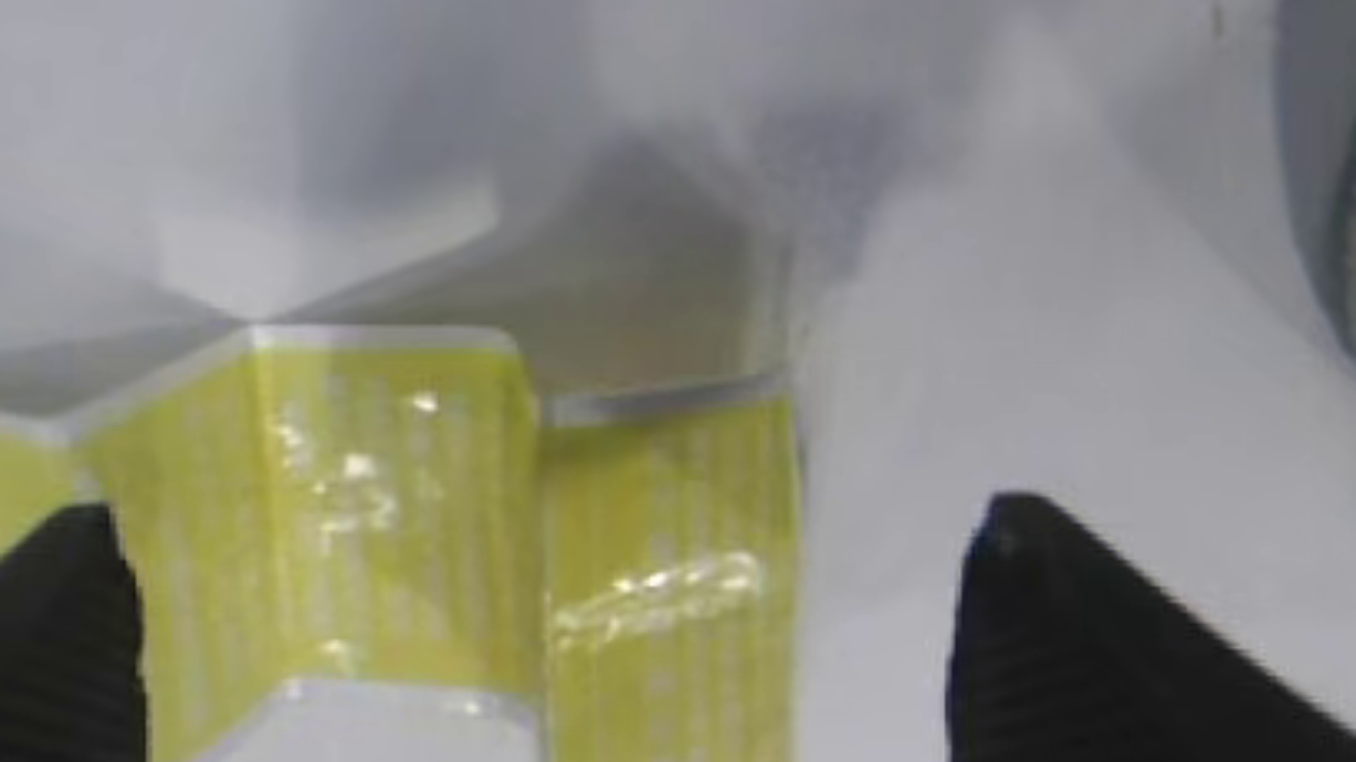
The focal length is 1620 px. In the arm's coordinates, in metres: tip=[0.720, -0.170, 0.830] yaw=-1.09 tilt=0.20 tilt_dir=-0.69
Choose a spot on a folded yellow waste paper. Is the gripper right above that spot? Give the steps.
Folded yellow waste paper: pixel (389, 505)
Spot straight below the gripper: (513, 473)
Gap right in the image ≈ -0.009 m
Gap up in the image ≈ -0.012 m
Image right, in the arm's axes = (cos(yaw), sin(yaw)) = (cos(-1.09), sin(-1.09)) = (0.462, -0.887)
Image up, in the arm's axes = (-sin(yaw), cos(yaw)) = (0.887, 0.462)
Move = gap right * image right + gap up * image up = -0.009 * (0.462, -0.887) + (-0.012) * (0.887, 0.462) = (-0.015, 0.002) m
Target = tip + move = (0.720, -0.170) + (-0.015, 0.002) = (0.705, -0.168) m
Length of the move = sqrt((-0.015)^2 + 0.002^2) = 0.015 m
Lined up (within 0.02 m)? 0.015 < 0.02, so yes
